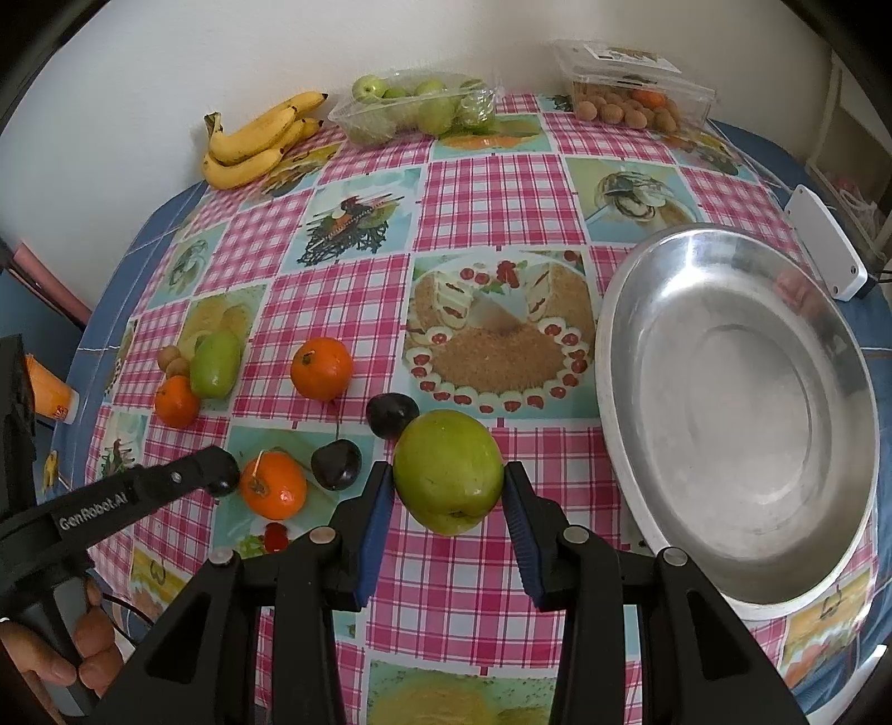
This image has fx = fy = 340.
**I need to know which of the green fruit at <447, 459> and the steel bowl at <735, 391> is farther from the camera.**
The steel bowl

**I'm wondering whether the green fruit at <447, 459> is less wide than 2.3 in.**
Yes

